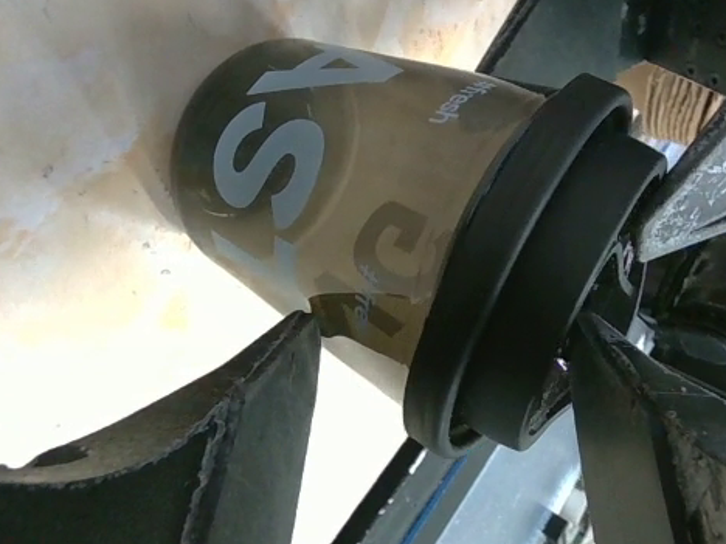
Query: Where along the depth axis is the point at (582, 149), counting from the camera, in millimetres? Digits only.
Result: 114
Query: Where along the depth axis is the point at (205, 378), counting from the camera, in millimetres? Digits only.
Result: 107
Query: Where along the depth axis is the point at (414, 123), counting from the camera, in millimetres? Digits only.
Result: 127
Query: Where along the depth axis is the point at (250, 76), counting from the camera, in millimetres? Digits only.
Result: 167
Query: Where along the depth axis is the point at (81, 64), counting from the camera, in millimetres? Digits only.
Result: 149
